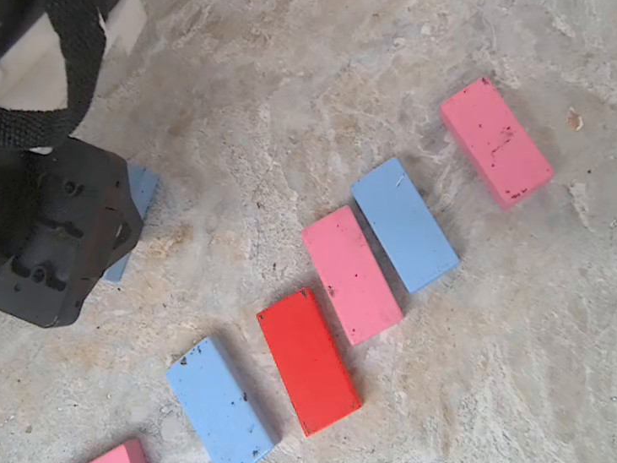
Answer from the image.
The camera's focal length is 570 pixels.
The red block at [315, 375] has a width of 0.029 m.
